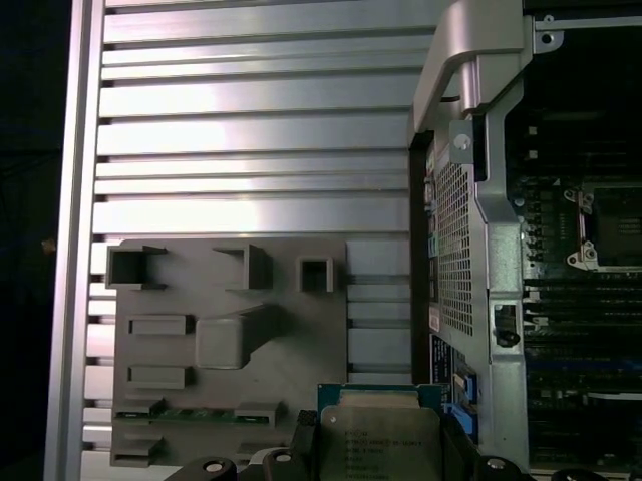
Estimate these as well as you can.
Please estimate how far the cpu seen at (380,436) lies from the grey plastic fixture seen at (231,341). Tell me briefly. Best guess: 0.121 meters.
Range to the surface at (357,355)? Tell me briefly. Roughly 0.356 meters from the viewpoint.
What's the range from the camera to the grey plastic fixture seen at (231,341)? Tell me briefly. 0.222 meters from the camera.
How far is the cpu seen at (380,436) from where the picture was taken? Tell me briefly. Maybe 0.123 meters.
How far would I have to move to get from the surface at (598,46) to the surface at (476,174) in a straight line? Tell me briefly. Approximately 0.098 meters.
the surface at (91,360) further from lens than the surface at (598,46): Yep
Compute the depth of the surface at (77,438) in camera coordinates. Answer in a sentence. The camera is 0.373 meters from the surface at (77,438).
